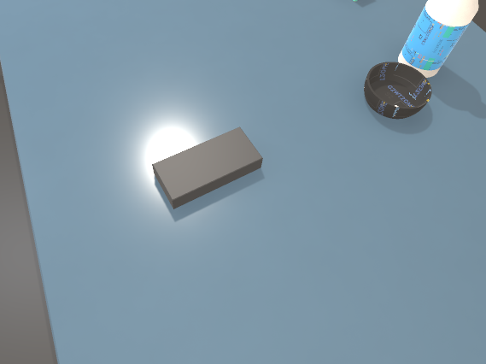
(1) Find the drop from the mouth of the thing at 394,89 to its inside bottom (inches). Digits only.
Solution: 1
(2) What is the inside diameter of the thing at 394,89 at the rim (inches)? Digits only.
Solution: 3
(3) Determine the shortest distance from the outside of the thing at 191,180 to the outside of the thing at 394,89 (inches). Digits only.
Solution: 7
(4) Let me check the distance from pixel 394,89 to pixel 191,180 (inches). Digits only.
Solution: 13
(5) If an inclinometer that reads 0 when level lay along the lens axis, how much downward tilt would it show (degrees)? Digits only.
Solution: 59
